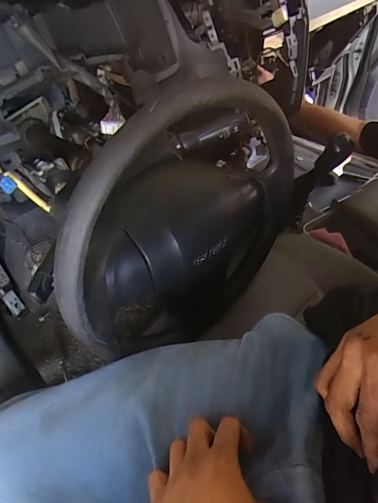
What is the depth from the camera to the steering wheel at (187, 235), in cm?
43.8
